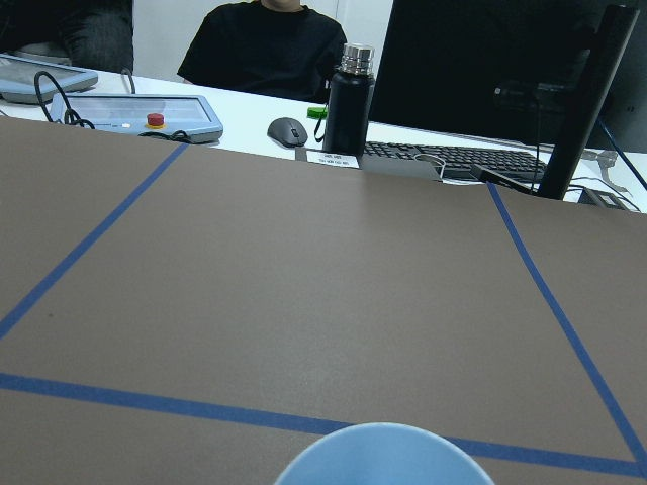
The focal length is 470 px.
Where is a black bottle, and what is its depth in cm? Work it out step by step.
Position in the image: (354, 81)
Endpoints: (344, 153), (357, 44)
Size in pixels = √((357 - 344)² + (153 - 44)²) = 110 px
Physical size ≈ 15.9 cm
Depth = focal length × physical size / size in pixels = 470 × 15.9 / 110 = 67.9 cm
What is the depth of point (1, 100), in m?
0.89
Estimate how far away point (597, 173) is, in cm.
104.4
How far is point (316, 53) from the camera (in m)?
1.43
